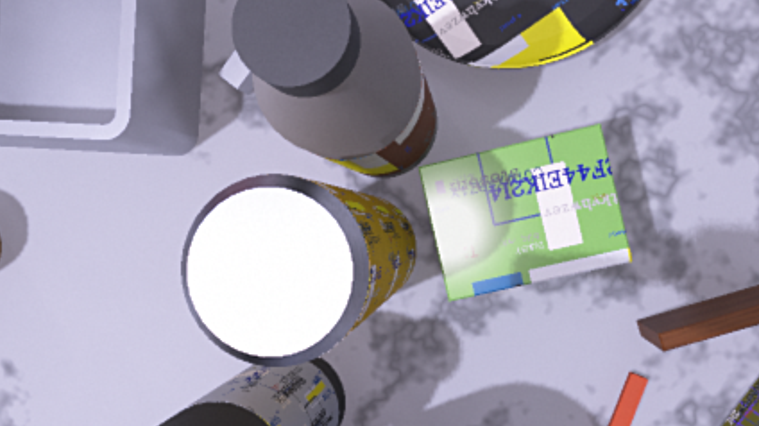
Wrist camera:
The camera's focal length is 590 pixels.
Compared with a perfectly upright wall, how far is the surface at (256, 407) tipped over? about 0 deg
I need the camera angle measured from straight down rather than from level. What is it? about 9 deg
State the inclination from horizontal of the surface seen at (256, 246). about 0 deg
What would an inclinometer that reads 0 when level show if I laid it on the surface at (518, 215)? about 0 deg
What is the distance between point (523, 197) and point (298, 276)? about 11.7 centimetres
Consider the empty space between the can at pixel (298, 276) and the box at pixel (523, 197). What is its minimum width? about 1.2 centimetres
